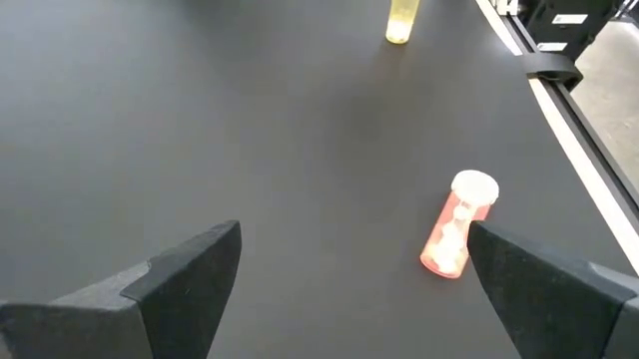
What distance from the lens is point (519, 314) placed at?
0.081m

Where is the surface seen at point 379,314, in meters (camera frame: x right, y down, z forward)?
(0.030, 0.069, 0.167)

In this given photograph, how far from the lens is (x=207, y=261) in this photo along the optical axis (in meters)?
0.080

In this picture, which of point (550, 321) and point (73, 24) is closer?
point (550, 321)

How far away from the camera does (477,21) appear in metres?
0.323

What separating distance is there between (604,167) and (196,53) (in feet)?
1.085

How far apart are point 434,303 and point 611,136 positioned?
1.452 m

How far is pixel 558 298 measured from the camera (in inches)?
2.76

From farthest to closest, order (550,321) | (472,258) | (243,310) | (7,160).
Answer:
(7,160), (243,310), (472,258), (550,321)

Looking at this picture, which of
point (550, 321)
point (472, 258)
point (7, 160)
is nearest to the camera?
point (550, 321)

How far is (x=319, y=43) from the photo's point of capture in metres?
0.296

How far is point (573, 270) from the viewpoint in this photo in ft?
0.228

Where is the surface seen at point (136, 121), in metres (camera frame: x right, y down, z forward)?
(-0.138, -0.046, 0.238)

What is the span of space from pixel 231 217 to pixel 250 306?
5.5 centimetres

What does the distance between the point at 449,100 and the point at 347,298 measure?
0.178m

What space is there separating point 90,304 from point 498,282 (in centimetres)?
9.6

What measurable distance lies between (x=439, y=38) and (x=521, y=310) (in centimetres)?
28.8

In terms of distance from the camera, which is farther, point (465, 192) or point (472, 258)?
point (465, 192)

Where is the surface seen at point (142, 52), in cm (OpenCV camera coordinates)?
(-15.9, -11.6, 28.4)

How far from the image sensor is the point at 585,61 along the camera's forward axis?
4.703 ft

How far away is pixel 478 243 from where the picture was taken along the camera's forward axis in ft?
0.330

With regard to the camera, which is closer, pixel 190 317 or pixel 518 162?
pixel 190 317

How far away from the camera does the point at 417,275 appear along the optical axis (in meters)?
0.179
